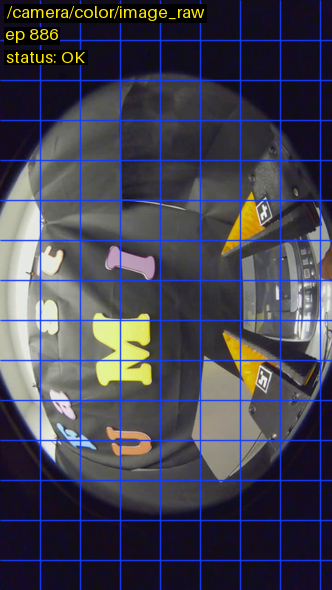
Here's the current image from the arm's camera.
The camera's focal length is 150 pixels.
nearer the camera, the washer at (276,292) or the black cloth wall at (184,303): the washer
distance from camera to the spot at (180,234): 762 millimetres
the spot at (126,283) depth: 689 millimetres
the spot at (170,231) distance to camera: 749 millimetres
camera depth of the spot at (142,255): 740 millimetres
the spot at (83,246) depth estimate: 642 millimetres
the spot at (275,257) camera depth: 398 millimetres
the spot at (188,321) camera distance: 753 millimetres
